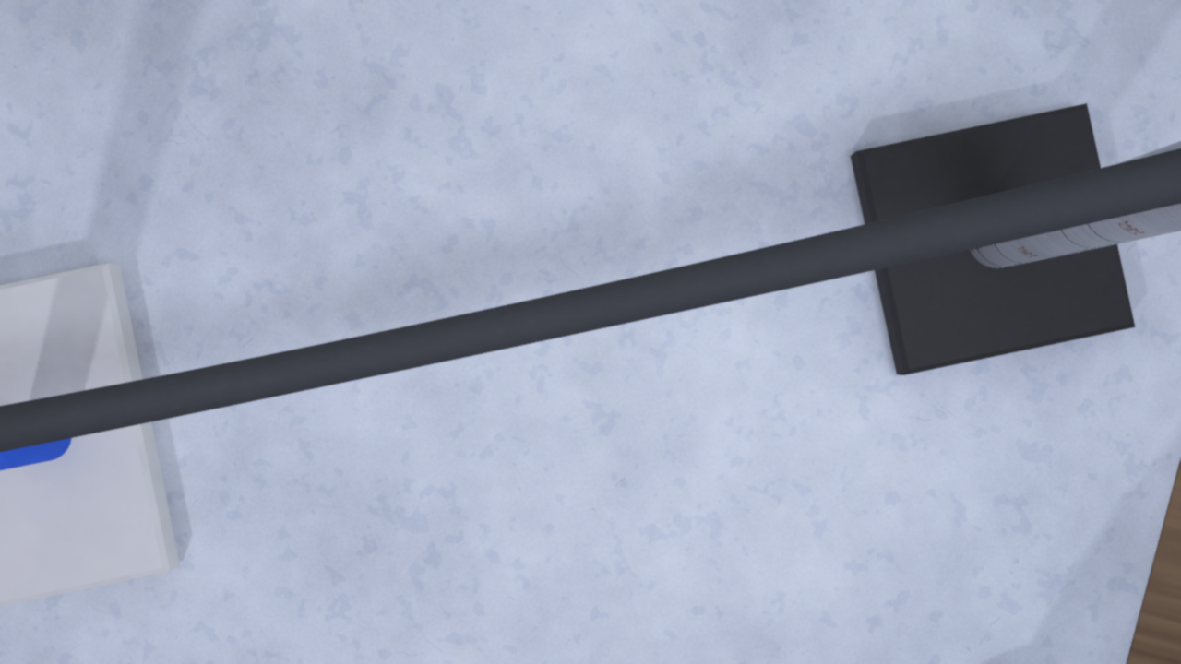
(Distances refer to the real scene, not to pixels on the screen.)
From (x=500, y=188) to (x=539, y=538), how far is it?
0.460ft

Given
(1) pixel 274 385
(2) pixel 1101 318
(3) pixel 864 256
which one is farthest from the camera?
(2) pixel 1101 318

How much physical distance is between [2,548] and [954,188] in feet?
1.29

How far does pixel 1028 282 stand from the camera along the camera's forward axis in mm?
449

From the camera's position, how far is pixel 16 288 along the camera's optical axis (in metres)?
0.45

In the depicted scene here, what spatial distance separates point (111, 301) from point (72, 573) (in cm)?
10.6

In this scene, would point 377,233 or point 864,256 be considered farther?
point 377,233

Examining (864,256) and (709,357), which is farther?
(709,357)

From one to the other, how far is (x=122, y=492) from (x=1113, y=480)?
0.39 metres

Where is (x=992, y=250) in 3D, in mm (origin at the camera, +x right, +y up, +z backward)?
(148, 30, -428)

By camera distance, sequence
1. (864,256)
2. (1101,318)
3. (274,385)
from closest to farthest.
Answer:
(864,256)
(274,385)
(1101,318)

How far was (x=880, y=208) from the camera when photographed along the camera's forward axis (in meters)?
0.45

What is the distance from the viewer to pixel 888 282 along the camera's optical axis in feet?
1.48

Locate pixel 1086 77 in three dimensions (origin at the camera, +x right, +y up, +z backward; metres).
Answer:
(0.198, 0.102, -0.465)

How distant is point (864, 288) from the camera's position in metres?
0.46

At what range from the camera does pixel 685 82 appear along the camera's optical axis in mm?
466

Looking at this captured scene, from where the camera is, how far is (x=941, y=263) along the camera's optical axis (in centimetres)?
44.9

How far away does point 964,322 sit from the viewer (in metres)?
0.45

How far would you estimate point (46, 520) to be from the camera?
44.9 cm

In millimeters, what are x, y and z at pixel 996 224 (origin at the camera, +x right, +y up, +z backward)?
(92, 24, -264)

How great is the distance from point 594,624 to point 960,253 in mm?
204

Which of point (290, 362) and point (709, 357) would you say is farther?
point (709, 357)

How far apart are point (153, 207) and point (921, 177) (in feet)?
0.99
